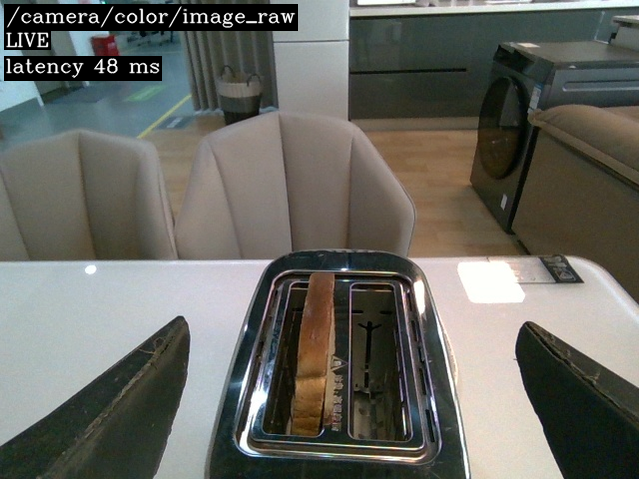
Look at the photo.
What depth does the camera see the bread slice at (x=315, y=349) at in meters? Approximately 0.244 m
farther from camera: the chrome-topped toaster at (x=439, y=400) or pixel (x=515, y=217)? Pixel (x=515, y=217)
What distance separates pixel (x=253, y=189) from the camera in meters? Approximately 0.854 m
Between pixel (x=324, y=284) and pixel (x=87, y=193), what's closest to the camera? Pixel (x=324, y=284)
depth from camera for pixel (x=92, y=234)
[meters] Approximately 0.857 m
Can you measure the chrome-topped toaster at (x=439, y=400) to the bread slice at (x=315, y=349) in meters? Approximately 0.085 m
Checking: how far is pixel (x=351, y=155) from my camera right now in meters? Approximately 0.858 m
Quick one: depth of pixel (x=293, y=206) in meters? Approximately 0.898 m
